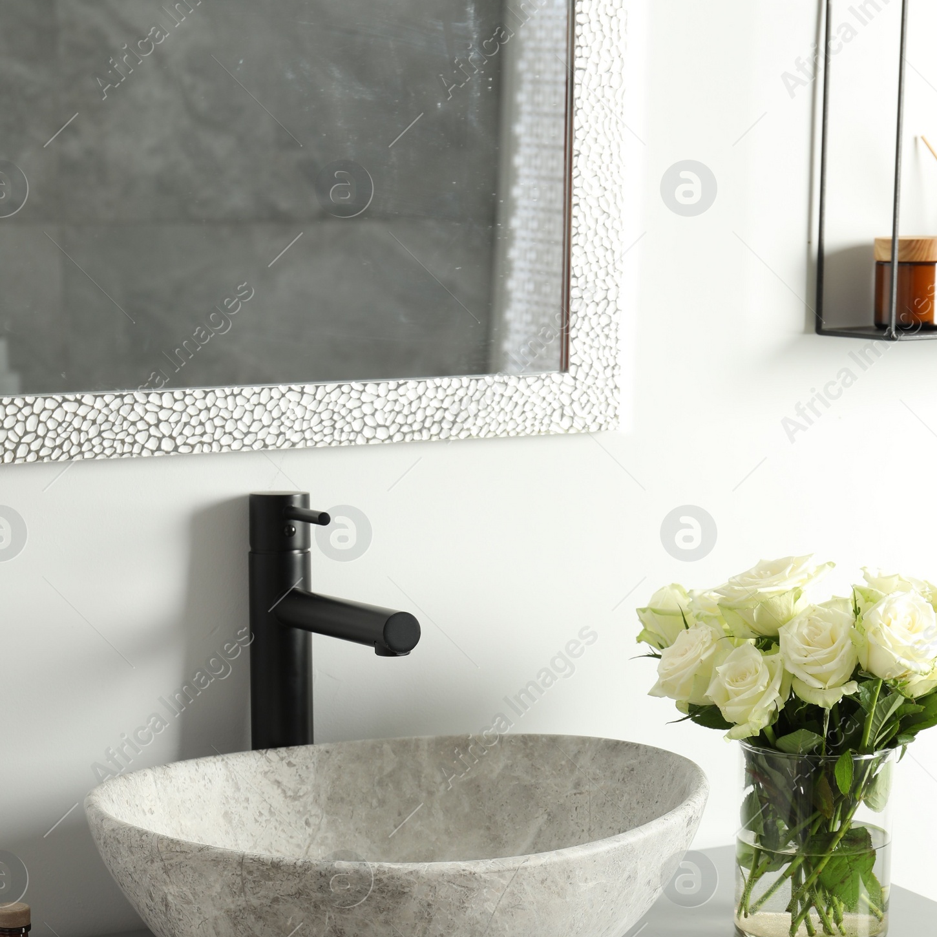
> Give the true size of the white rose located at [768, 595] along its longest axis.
0.08 m
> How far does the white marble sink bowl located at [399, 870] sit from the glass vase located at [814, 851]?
0.38 m
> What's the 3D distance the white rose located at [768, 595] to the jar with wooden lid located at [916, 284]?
0.36 m
